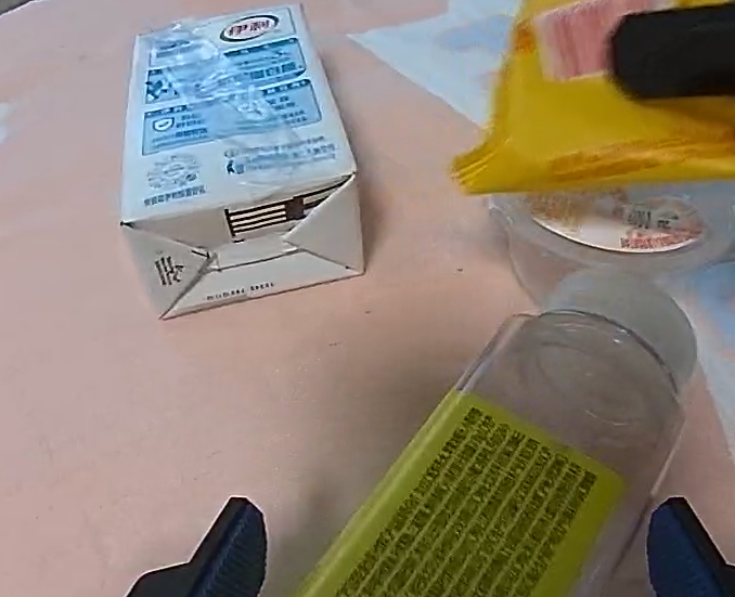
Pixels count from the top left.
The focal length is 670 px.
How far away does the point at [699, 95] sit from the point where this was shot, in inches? Its depth is about 4.5 inches.
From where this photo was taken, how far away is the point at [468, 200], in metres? Close to 0.222 metres.
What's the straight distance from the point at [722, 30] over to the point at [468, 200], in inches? Approximately 4.9 inches.
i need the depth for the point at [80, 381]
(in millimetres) 184 millimetres.
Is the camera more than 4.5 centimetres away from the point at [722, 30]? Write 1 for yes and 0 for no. 1
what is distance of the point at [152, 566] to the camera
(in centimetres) Looks like 15.0 centimetres.
